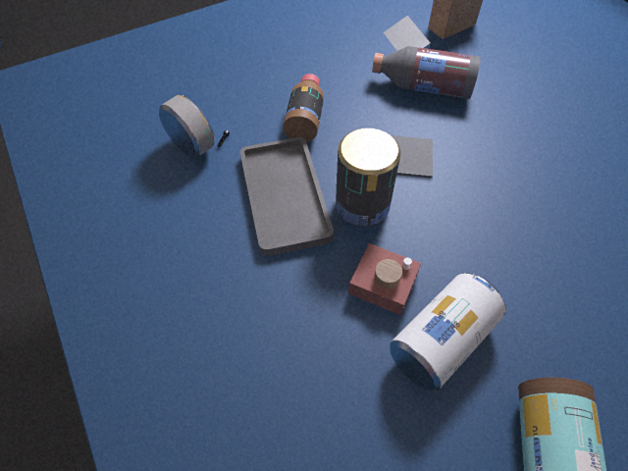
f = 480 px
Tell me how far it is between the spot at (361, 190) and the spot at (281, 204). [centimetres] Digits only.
13
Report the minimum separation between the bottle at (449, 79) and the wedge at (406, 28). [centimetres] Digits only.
4
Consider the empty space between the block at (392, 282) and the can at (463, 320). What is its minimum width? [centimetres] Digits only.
2
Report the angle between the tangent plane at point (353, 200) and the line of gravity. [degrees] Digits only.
0
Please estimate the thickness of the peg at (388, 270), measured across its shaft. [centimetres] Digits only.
3
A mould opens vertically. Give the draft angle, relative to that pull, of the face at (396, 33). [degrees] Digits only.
62
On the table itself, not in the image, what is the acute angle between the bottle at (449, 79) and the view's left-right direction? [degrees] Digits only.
15
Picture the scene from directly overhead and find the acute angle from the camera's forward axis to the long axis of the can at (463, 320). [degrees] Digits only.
47
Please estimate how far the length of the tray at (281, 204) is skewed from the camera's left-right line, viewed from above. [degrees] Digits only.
77
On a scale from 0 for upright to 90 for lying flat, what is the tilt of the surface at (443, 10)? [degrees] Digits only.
0
